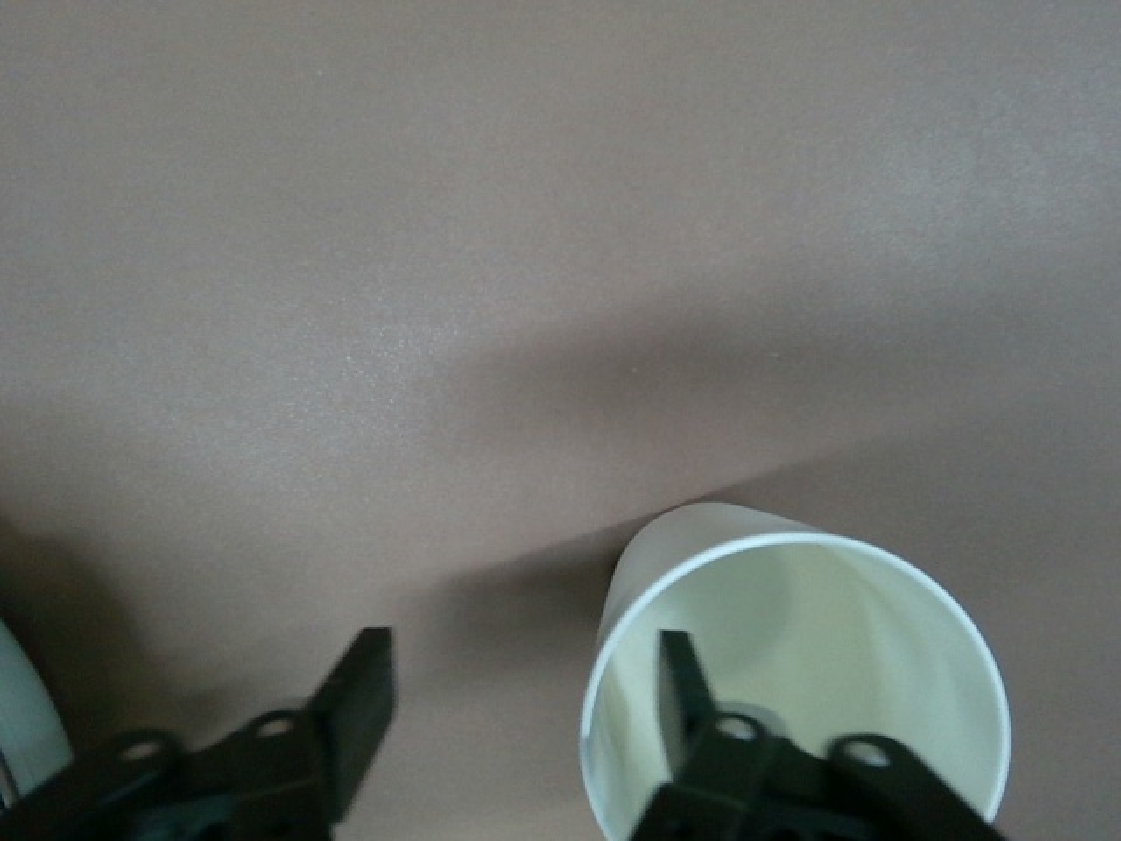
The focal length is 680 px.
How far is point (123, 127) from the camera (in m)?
0.195
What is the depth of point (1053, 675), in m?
0.205
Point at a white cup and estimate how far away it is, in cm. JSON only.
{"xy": [818, 629], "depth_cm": 19.9}
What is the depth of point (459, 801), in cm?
21.0
